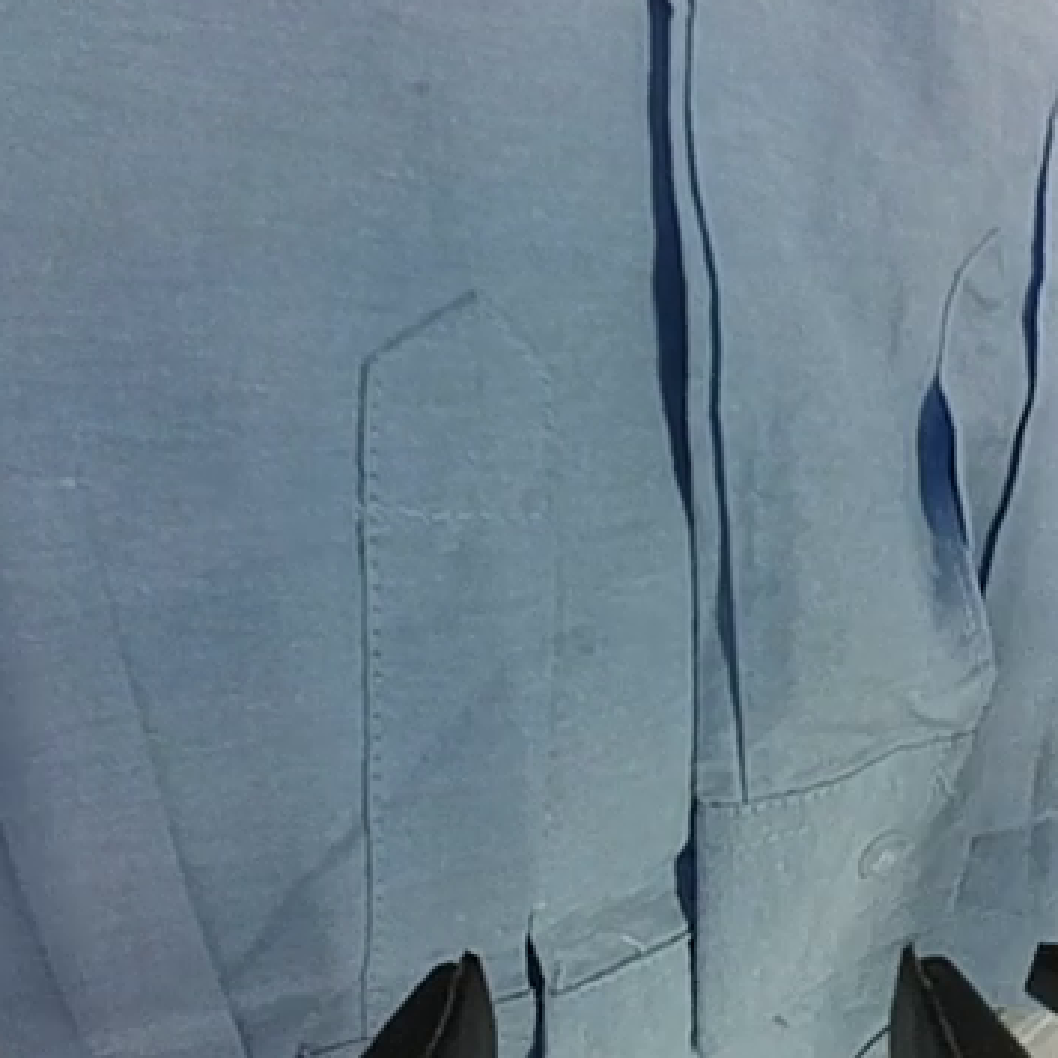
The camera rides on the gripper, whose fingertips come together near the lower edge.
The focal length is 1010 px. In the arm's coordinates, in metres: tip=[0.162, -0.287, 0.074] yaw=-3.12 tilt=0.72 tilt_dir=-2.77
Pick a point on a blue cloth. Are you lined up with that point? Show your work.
Blue cloth: pixel (469, 242)
Where the gripper would land if lowered straight down: (442, 805)
Offset right in the picture ≈ 0.012 m
Offset up in the picture ≈ 0.077 m
Picture right, in the arm's axes = (cos(yaw), sin(yaw)) = (cos(-3.12), sin(-3.12)) = (-1.000, -0.022)
Picture up, in the arm's axes = (-sin(yaw), cos(yaw)) = (0.022, -1.000)
Move = offset right × picture right + offset up × picture up = 0.012 × (-1.000, -0.022) + 0.077 × (0.022, -1.000) = (-0.010, -0.077) m
Goal = tip + move = (0.162, -0.287) + (-0.010, -0.077) = (0.152, -0.364) m
Length of the move = √((-0.010)² + (-0.077)²) = 0.078 m
Lined up (within 0.02 m)? 0.078 ≥ 0.02, so no
